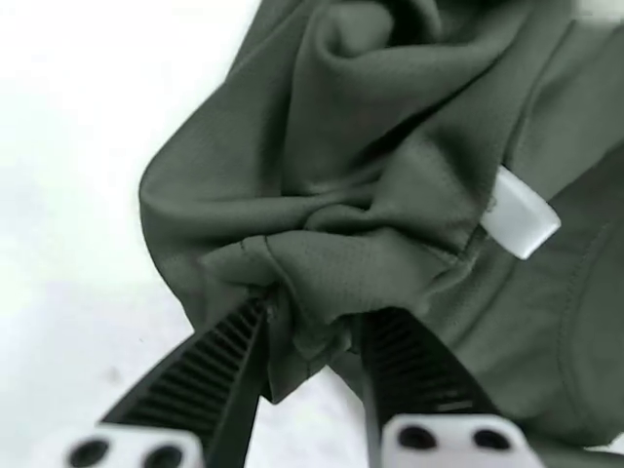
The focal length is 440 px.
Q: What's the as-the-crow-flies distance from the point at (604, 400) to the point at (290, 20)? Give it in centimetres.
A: Around 15.6 centimetres.
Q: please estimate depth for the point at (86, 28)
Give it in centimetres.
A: Around 13.5 centimetres.
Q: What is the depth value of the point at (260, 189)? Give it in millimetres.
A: Around 140 millimetres.
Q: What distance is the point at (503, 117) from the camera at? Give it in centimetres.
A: Around 11.4 centimetres.
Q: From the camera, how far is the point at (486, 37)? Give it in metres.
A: Around 0.116 metres.
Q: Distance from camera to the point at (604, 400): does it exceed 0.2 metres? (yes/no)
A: No.
